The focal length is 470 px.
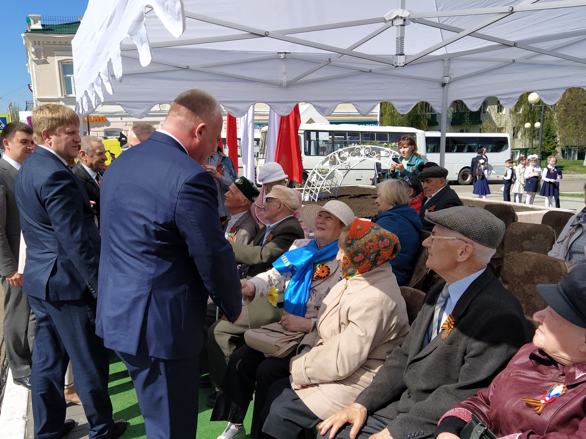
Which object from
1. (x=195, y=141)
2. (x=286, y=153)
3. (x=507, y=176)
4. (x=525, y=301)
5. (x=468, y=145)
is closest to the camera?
(x=195, y=141)

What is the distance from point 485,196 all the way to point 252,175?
40.0ft

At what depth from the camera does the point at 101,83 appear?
265 centimetres

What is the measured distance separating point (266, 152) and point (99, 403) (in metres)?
6.73

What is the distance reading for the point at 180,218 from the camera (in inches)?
71.5

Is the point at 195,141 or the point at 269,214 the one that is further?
the point at 269,214

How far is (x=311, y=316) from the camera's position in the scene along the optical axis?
2.88 meters

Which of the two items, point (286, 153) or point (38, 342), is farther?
point (286, 153)

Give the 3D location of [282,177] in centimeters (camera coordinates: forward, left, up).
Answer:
(450, 10, 40)

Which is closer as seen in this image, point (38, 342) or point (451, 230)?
point (451, 230)

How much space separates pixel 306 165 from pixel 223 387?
2371 cm

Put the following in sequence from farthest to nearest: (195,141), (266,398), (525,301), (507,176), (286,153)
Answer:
(507,176)
(286,153)
(525,301)
(266,398)
(195,141)

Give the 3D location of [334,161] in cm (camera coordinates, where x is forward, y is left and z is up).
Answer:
(2175, -185, 265)

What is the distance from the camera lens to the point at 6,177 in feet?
11.3

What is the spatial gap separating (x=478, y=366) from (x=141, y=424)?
236cm

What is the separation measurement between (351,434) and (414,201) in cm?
408

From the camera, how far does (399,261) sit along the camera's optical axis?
148 inches

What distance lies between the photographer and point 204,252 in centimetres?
185

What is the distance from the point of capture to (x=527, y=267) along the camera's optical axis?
10.5 ft

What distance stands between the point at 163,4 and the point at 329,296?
163 centimetres

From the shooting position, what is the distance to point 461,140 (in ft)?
98.0

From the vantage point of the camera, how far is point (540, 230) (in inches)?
185

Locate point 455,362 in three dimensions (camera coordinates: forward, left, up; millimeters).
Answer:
(1979, -668, -593)
